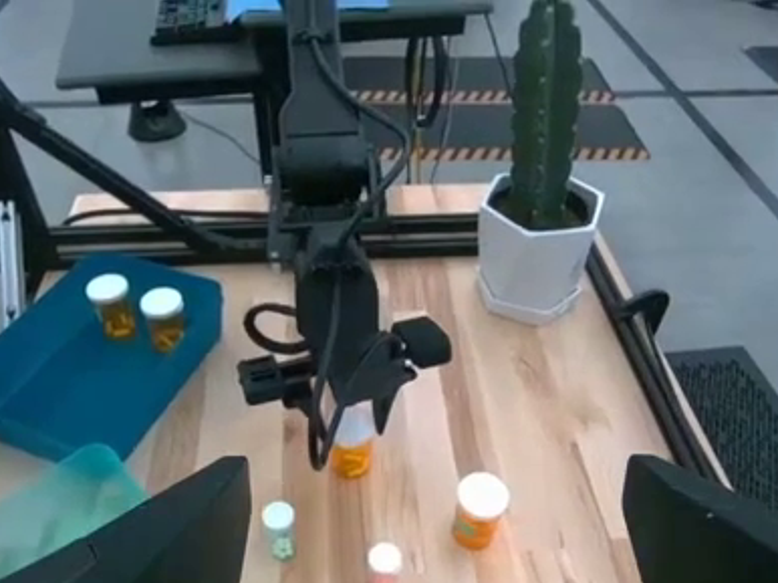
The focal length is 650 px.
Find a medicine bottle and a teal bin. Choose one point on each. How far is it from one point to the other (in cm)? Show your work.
Medicine bottle: at (107, 287), depth ~ 75.3 cm
Teal bin: at (85, 493), depth ~ 62.1 cm
Difference in the image plane ~ 21.4 cm
Depth difference = 75.3 - 62.1 = 13.2 cm
Straight-line distance = sqrt(difference in the image plane**2 + depth difference**2) = sqrt(21.4**2 + 13.2**2) = 25.1 cm
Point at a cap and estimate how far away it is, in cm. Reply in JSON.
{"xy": [162, 301], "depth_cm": 73.4}
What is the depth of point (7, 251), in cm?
79.4
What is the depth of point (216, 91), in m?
1.232
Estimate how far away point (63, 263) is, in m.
0.868
